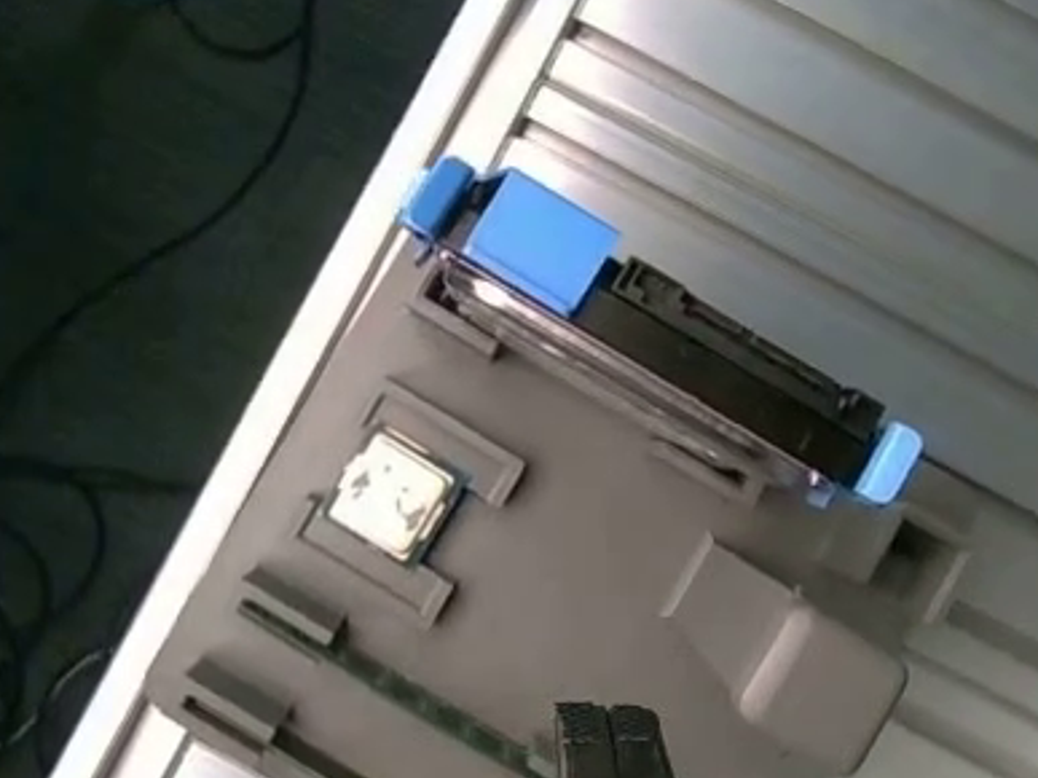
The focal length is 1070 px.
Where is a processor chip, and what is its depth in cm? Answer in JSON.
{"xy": [392, 497], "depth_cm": 35.2}
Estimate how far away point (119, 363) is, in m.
1.199
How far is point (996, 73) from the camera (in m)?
0.379
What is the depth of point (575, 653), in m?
0.364
